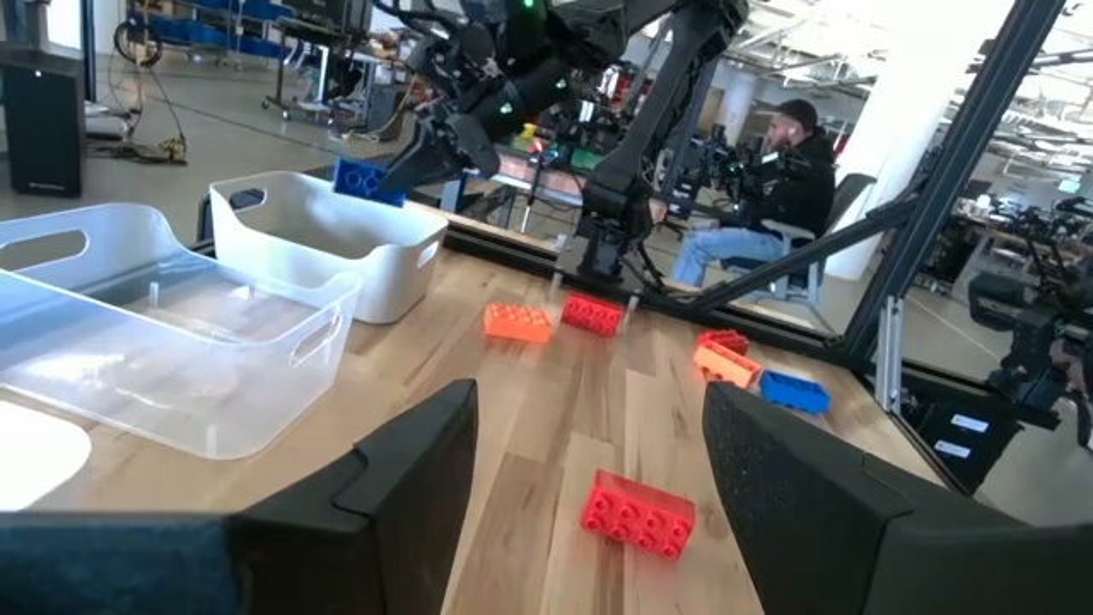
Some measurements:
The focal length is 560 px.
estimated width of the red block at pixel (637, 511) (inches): 1.4
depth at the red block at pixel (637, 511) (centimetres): 32.3
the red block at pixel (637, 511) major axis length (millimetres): 63
